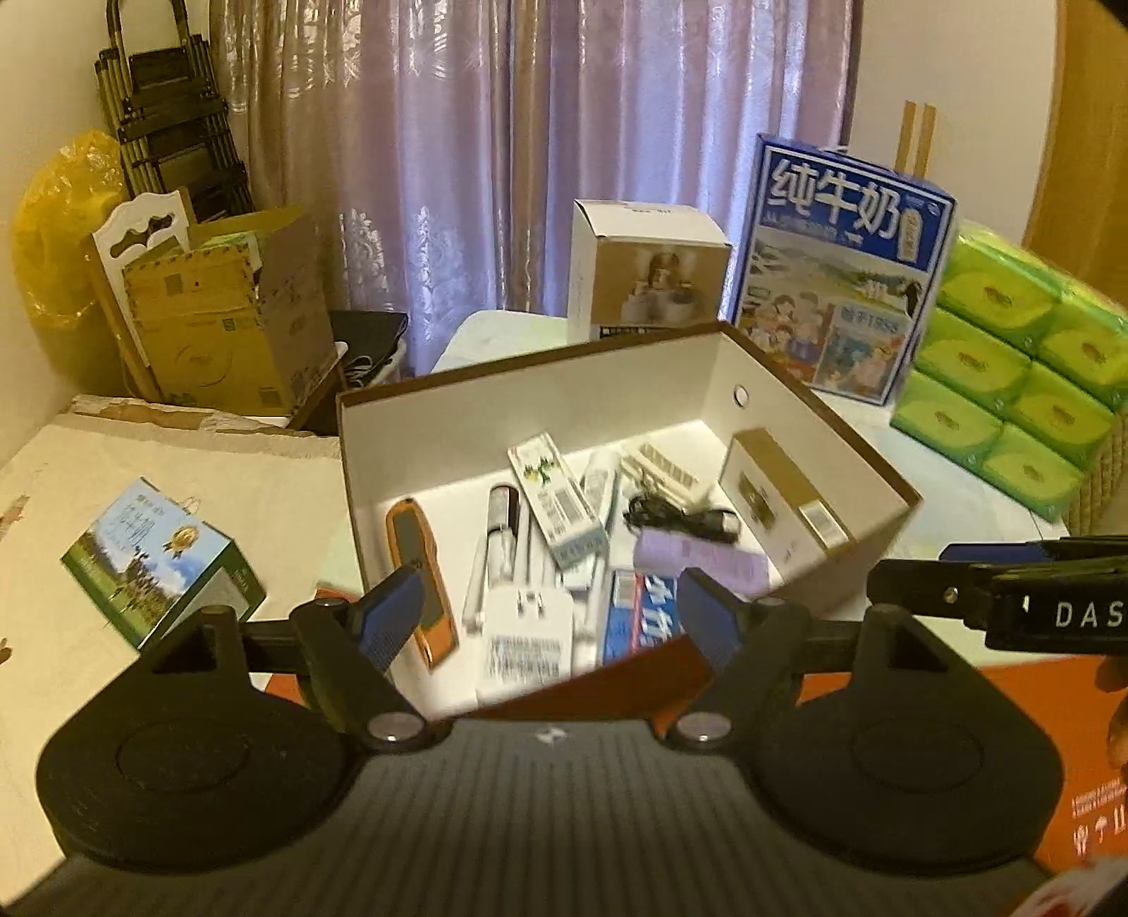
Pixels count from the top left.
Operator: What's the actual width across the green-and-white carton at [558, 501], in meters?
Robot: About 0.039 meters
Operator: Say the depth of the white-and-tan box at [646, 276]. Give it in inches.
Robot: About 18.0 inches
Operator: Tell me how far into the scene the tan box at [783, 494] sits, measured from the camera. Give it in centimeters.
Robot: About 37.0 centimeters
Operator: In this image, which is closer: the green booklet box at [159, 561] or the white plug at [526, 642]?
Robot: The white plug
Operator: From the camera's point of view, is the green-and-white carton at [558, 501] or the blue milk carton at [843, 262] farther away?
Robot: The blue milk carton
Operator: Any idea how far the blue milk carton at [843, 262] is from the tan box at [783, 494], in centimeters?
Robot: About 29.2 centimeters
